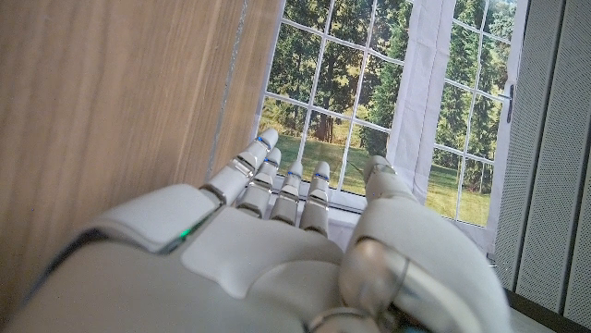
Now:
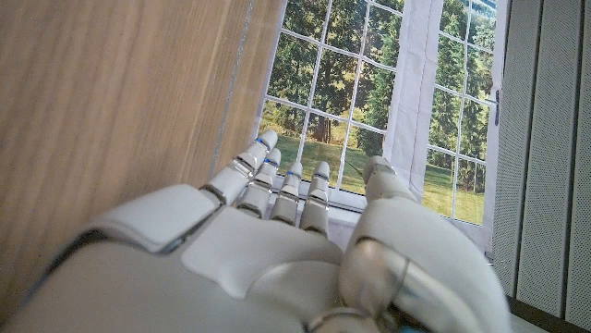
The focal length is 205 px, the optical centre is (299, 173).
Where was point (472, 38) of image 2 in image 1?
[488, 27]
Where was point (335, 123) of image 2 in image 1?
[338, 121]
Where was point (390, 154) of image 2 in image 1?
[393, 154]
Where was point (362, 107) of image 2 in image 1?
[366, 104]
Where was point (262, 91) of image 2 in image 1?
[262, 87]
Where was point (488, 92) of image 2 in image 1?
[501, 87]
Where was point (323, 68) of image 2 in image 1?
[326, 62]
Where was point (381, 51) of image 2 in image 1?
[389, 42]
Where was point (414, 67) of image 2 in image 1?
[423, 61]
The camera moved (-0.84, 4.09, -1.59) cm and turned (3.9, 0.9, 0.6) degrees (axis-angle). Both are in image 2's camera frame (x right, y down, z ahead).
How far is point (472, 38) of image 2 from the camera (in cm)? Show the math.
Match in image 1: (488, 27)
Lens distortion: small, but non-square pixels can throw off triangulation
Estimated depth ≈ 74.0 cm
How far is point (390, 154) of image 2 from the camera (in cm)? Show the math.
Match in image 1: (393, 154)
Lens distortion: small
Without the rotation = (393, 154) rotated by (-3.9, -0.9, -0.6) degrees = (389, 167)
Disparity in y = 167 - 154 = 13 px
Pixels from centre = 167 - 173 = -6 px
Depth = (focal length · move down - pixels from centre · move ahead) / disparity = (205 · 4.09 - (-6) · (-1.59)) / 13 = (838.45 - 9.54) / 13 = 828.91 / 13 = 63.8 cm
